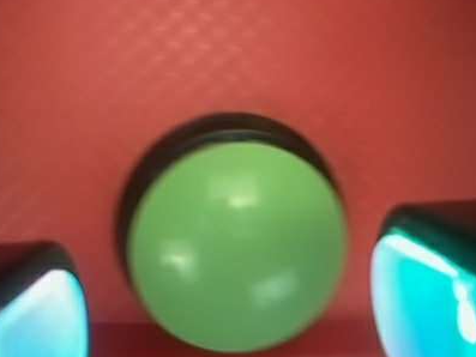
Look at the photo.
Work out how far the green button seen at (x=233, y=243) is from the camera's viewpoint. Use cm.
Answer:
12.8
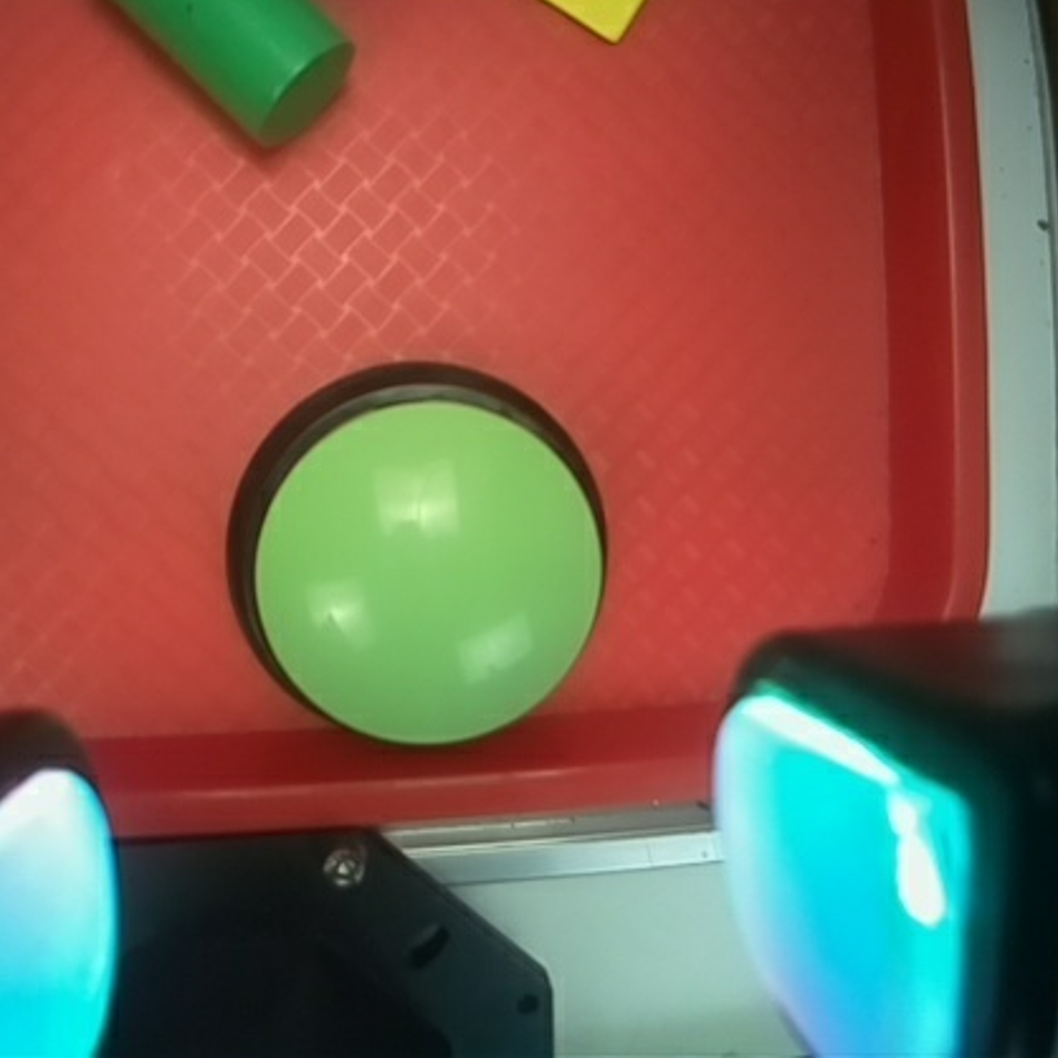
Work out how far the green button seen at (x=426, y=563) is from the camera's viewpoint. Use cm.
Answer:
17.1
